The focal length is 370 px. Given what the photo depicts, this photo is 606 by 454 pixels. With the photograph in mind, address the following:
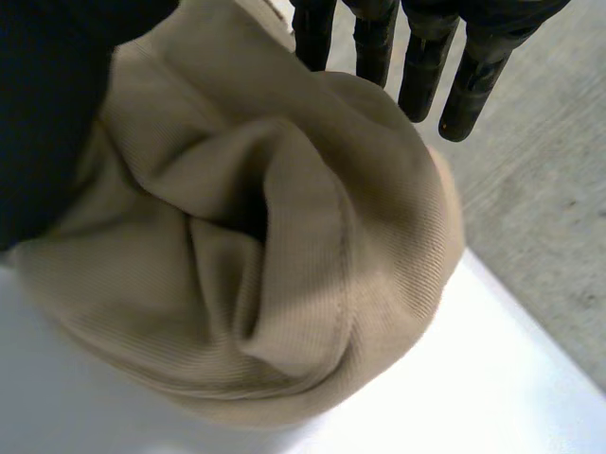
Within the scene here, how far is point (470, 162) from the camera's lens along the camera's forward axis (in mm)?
626

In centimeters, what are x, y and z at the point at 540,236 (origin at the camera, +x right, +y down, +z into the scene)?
(36.3, 2.0, 55.8)

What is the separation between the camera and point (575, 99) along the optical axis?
54.6 centimetres

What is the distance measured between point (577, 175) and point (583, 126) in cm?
7.2

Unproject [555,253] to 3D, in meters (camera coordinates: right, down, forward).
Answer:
(0.377, 0.043, 0.545)

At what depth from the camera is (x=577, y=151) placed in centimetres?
54.0

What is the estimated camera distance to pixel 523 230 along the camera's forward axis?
572 mm

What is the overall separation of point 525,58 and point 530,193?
21.8 centimetres

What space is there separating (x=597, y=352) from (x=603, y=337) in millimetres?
22

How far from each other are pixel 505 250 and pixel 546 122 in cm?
20.5

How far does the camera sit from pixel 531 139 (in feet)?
1.886

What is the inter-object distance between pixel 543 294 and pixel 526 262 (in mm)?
51

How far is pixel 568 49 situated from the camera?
0.556 metres

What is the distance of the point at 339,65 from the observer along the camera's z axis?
0.801 m

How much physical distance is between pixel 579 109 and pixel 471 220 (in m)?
0.220

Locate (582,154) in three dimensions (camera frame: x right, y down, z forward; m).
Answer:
(0.410, -0.101, 0.535)

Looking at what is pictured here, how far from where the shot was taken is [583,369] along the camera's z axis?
51.4 cm

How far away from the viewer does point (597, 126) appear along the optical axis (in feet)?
1.733
